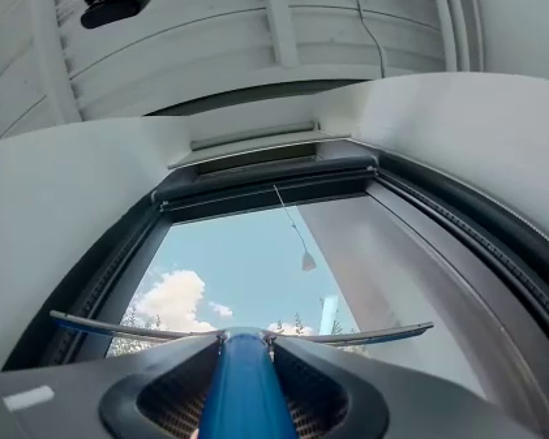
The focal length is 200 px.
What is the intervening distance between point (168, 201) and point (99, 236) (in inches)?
9.65

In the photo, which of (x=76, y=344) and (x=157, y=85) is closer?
(x=76, y=344)

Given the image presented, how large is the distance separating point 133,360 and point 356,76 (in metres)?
1.629

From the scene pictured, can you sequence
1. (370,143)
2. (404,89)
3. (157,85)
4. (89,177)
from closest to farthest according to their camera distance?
1. (89,177)
2. (404,89)
3. (370,143)
4. (157,85)

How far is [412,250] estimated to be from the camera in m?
0.424

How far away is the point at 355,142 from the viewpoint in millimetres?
744

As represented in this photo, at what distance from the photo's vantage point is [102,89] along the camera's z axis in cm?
105.1

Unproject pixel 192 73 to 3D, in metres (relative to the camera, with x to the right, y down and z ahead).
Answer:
(-0.542, -1.049, 1.167)

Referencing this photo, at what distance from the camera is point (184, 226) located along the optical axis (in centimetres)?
58.7

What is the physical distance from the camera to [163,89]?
1173mm

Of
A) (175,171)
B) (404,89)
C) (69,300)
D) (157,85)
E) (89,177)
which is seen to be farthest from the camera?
(157,85)

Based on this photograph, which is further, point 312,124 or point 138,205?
point 312,124

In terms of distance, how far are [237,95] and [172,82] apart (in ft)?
1.701

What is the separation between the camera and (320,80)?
3.837 ft

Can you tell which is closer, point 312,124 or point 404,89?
point 404,89

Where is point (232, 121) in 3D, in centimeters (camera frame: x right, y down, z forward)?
(-23.5, -58.7, 110.8)

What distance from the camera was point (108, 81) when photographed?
103.9 cm

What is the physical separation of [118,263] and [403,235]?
2.131 feet

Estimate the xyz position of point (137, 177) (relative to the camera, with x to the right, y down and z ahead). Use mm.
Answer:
(-395, -132, 494)

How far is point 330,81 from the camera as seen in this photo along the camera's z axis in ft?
3.868

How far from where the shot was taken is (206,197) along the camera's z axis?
536 millimetres

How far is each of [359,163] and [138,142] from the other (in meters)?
0.678

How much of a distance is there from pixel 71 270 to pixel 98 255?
2.70 inches
